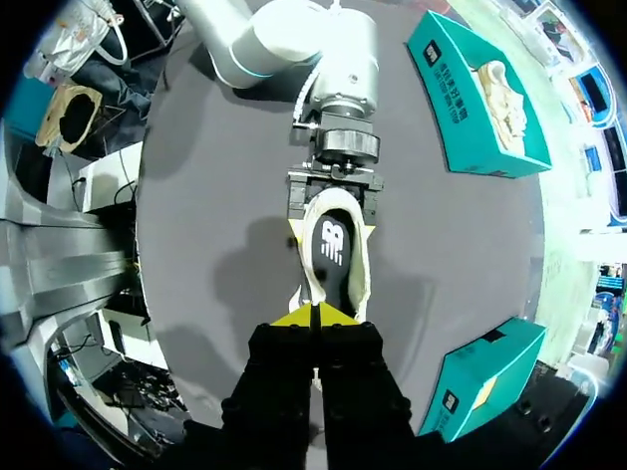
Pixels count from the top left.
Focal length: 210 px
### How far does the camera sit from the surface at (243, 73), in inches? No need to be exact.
9 inches

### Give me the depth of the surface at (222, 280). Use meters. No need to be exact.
0.32 meters

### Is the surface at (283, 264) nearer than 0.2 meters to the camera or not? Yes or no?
no

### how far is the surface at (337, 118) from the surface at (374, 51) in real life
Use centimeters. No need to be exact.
14 centimeters

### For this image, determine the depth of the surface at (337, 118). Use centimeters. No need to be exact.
23 centimeters

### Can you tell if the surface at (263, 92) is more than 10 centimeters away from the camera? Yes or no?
yes

